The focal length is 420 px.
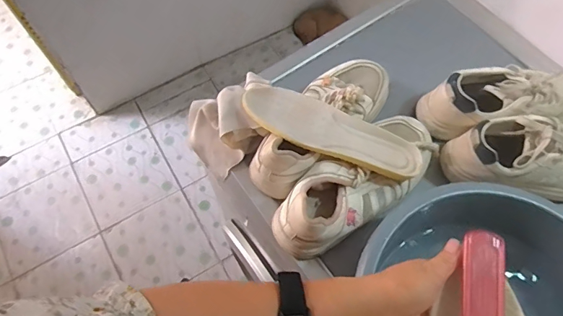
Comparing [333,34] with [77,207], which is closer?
[333,34]

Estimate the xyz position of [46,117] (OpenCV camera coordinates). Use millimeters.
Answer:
(-859, -146, 1521)

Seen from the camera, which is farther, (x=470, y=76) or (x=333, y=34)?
(x=333, y=34)

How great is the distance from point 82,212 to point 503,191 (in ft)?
4.36

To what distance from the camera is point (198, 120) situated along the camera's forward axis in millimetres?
619

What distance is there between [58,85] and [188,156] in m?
0.57

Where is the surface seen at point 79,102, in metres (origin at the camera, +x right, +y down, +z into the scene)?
(-0.751, -0.206, 1.549)

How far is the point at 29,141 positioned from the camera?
1.49 metres

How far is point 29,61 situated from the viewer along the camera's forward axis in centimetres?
161.4

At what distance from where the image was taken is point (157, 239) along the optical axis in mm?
1406

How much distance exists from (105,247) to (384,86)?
3.706ft

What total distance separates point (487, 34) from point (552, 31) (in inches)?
14.36

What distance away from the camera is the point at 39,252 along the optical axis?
1.36 metres

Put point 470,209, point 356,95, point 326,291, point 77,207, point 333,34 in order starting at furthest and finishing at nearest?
point 77,207, point 333,34, point 356,95, point 470,209, point 326,291

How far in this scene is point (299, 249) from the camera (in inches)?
20.30

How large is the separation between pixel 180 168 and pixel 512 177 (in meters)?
1.17

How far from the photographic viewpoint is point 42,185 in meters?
1.44

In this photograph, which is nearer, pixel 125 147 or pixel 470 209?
pixel 470 209

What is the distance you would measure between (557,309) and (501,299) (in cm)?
19.6

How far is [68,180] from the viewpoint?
1439 mm

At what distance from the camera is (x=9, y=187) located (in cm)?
144.7

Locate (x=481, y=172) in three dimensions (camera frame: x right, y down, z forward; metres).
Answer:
(0.262, 0.019, 0.544)

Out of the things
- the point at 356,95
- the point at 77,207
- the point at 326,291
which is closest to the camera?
the point at 326,291
